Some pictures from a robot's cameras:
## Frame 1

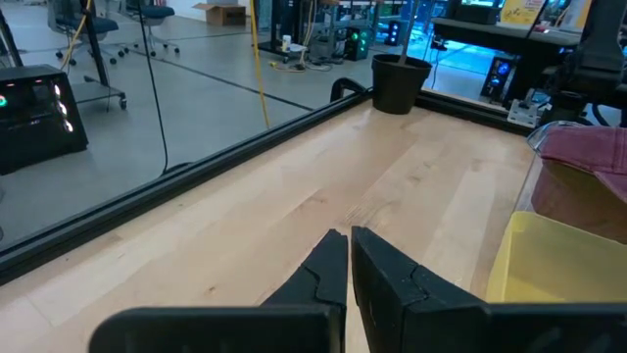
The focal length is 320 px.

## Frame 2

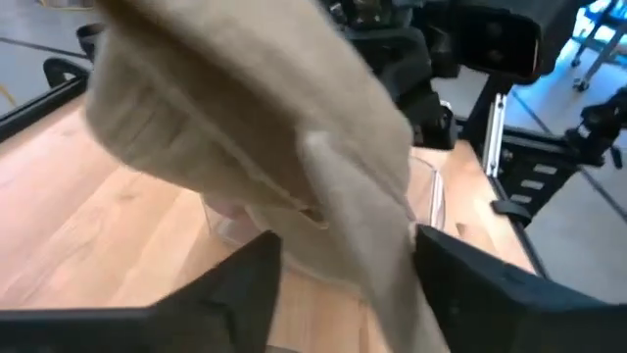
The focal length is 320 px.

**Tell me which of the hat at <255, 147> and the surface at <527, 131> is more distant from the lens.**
The surface at <527, 131>, I'd say.

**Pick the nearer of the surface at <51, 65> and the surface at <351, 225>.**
the surface at <351, 225>

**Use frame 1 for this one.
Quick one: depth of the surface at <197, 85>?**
Somewhere near 3.44 m.

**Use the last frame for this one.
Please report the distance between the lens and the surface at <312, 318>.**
Approximately 0.31 m.

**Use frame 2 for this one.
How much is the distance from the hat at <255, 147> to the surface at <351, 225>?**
About 0.04 m, straight-line.

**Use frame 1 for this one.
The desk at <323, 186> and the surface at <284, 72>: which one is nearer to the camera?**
The nearer one is the desk at <323, 186>.

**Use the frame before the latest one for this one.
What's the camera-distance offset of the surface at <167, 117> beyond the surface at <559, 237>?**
The surface at <167, 117> sits 2.42 m further back.

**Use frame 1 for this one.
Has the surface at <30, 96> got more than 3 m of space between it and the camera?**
No.

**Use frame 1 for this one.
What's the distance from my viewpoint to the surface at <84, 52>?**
Depth: 3.49 m.

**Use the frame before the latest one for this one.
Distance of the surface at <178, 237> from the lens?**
I'd say 0.31 m.

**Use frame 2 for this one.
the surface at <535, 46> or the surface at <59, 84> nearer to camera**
It looks like the surface at <535, 46> is nearer.

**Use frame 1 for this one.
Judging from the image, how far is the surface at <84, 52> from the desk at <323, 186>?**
Looks like 4.26 m.

